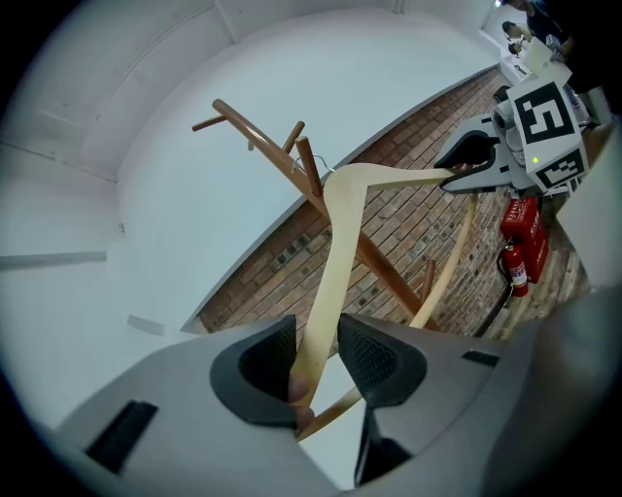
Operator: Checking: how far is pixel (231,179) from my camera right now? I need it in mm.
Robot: 558
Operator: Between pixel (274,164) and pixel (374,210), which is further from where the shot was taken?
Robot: pixel (374,210)
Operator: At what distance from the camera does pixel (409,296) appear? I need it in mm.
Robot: 216
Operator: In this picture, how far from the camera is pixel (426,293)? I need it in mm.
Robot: 216
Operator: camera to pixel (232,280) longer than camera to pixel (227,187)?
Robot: yes
